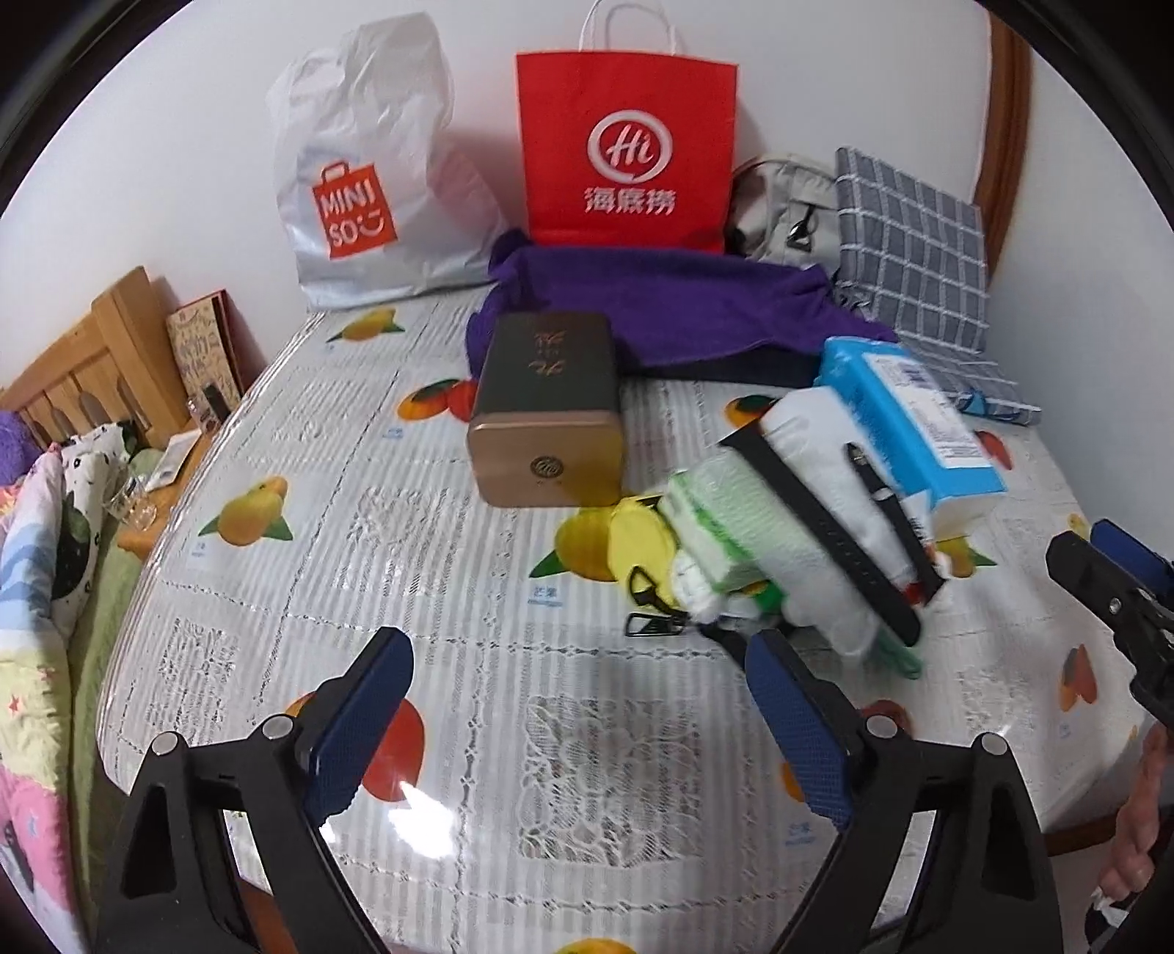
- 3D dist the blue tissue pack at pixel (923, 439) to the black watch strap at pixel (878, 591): 5 inches
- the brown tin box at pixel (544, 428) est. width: 3 inches
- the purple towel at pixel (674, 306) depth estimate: 16 inches
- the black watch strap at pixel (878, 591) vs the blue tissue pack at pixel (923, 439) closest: the black watch strap
